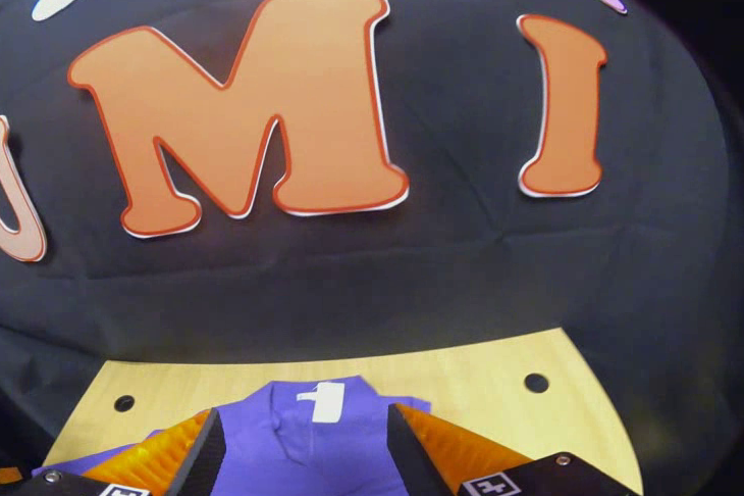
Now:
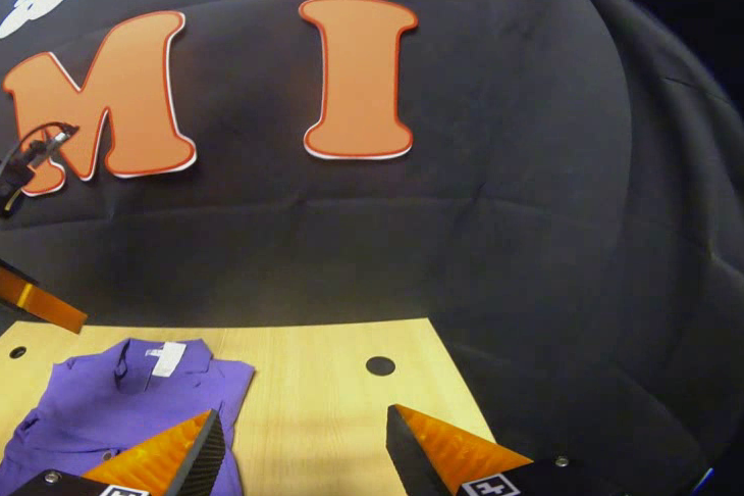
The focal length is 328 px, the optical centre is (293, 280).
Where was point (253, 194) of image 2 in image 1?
[458, 232]
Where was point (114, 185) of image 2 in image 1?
[281, 224]
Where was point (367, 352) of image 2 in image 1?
[522, 370]
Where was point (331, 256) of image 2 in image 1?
[509, 287]
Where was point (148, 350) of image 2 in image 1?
[298, 394]
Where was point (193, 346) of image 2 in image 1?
[352, 384]
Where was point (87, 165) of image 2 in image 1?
[241, 198]
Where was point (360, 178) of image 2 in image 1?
[554, 214]
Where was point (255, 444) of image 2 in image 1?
hidden
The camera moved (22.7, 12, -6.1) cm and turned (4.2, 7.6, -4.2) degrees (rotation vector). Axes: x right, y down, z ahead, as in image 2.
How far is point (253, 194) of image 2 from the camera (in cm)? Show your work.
In image 1: (458, 232)
Lens distortion: too large to triangulate
Depth by eye: about 47.9 cm
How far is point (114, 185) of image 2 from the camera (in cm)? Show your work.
In image 1: (281, 224)
Lens distortion: too large to triangulate
Depth by eye: about 45.1 cm
